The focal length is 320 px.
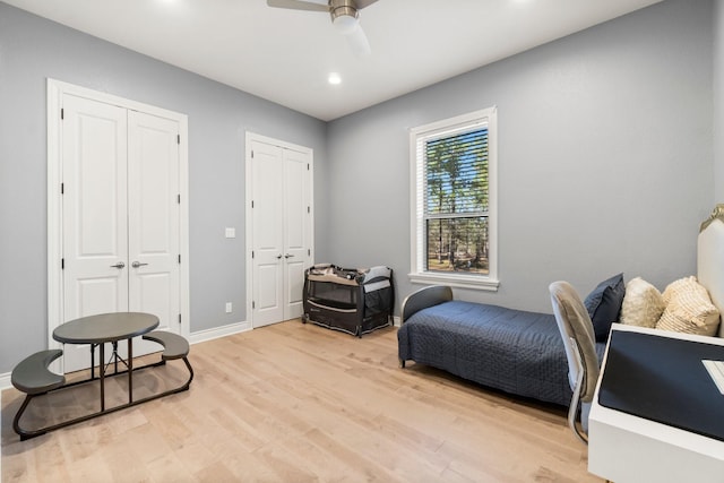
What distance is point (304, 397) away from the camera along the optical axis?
2.38m

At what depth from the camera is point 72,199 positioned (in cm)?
278

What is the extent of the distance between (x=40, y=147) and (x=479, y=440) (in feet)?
12.9

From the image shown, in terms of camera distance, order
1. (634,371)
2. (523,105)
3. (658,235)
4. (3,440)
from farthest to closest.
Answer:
(523,105) → (658,235) → (3,440) → (634,371)

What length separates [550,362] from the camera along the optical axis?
83.4 inches

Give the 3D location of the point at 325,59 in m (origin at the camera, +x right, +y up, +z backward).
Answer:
(-0.38, 1.86, -3.27)

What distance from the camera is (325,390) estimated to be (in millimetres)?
2479

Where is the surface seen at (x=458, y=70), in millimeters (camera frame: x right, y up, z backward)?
(1054, 1861, -3484)

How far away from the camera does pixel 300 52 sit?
315 cm

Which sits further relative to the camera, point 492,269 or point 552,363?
point 492,269

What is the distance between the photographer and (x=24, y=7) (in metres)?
2.53

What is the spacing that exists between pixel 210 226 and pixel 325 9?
8.42 ft

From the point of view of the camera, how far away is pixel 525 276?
314 centimetres

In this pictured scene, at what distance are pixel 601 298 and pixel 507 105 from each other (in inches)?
81.9

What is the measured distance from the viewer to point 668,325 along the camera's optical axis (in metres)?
1.82

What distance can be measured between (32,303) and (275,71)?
10.1ft

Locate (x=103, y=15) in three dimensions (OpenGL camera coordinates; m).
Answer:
(-2.12, 1.85, -2.62)

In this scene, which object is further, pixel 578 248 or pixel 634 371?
pixel 578 248

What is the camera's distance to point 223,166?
3.80 metres

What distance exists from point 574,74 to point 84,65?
4.37m

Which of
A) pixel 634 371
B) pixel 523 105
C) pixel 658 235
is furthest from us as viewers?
pixel 523 105

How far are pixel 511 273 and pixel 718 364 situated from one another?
2.22 meters

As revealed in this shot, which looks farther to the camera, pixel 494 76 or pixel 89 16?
pixel 494 76
